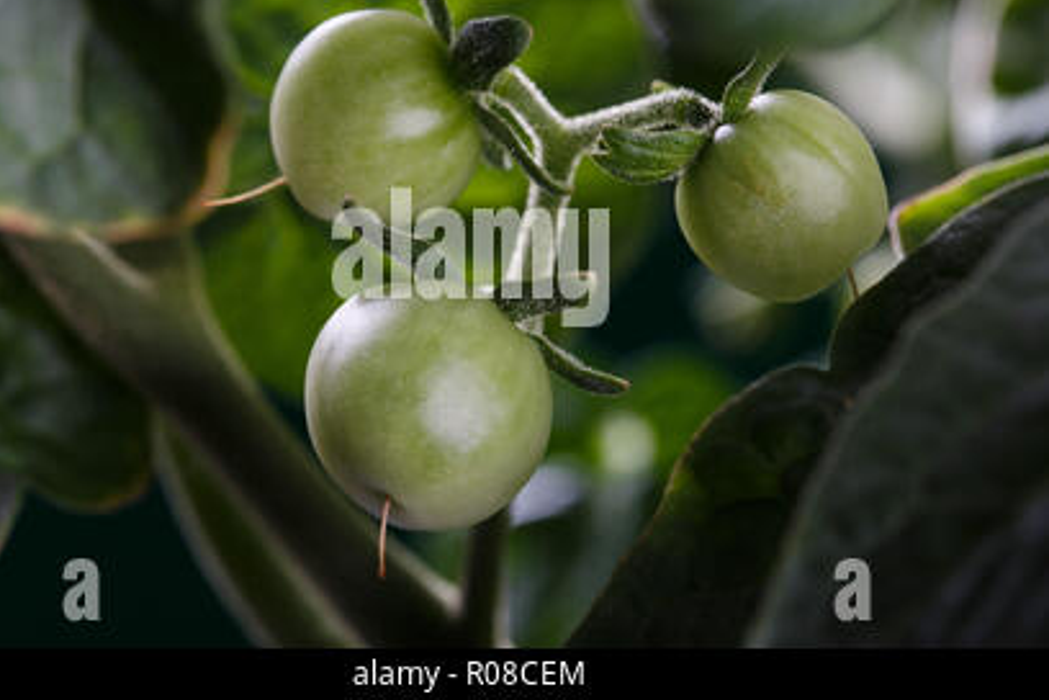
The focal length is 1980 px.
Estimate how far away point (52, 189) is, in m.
0.180
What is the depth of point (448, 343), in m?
0.190
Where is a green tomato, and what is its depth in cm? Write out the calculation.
Pixel: (428, 407)
Edges: (312, 351), (538, 461)
Size in the image = √((538 - 312)² + (461 - 351)²) = 251 px
Real size ≈ 2.4 cm
Distance = focal length × real size / size in the image = 1980 × 2.4 / 251 = 18.9 cm
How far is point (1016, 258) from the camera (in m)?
0.168
